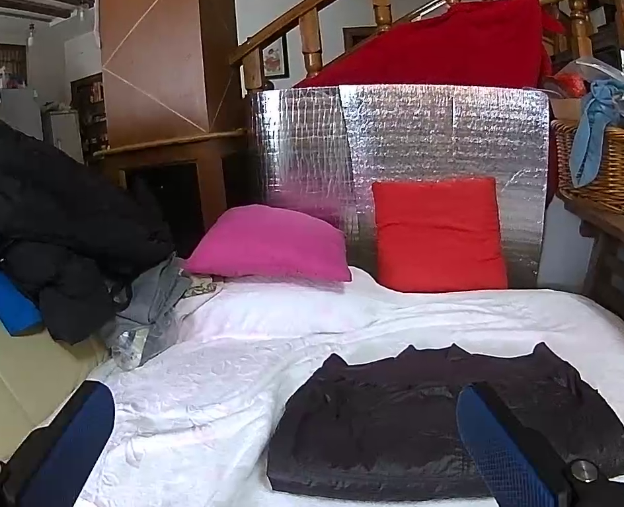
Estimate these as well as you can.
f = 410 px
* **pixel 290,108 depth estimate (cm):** 126.1
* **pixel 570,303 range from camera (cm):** 94.0
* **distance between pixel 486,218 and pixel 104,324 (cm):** 109.1
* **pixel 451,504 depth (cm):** 42.3
